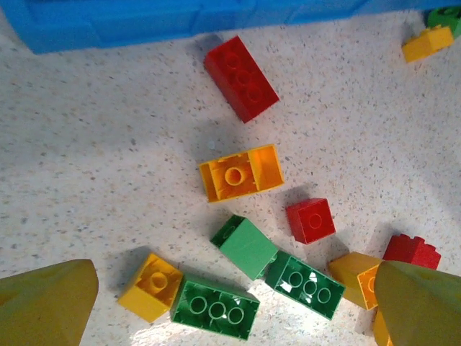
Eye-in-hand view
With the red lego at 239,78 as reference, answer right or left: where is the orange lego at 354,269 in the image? right
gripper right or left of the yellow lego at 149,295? right
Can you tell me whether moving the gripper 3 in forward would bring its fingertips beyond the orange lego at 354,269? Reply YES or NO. NO
